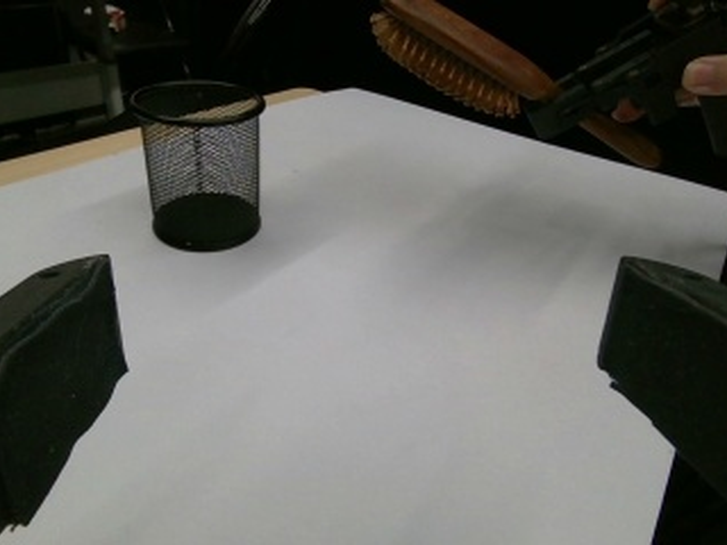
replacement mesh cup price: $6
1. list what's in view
A mesh cup, a wooden brush held in a dark gripper, part of a hand, a white tabletop, and two dark gripper jaws at the edges.
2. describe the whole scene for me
The camera looks across a white surface between two dark gripper jaws. A black mesh container stands on the left, and at the upper right a dark tool with a hand on it holds a wooden brush. The background is mostly dark.
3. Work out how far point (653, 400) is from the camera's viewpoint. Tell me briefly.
8.7 cm, roughly.
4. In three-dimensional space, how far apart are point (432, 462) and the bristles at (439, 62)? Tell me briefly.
roughly 25.8 cm
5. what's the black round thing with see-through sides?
It's a wire mesh cup, like a pen holder.
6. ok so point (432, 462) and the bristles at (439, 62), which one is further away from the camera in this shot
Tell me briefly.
Looks like the bristles at (439, 62).
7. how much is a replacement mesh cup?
$6
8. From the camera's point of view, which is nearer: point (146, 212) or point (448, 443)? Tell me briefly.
Point (448, 443) is the nearer one.
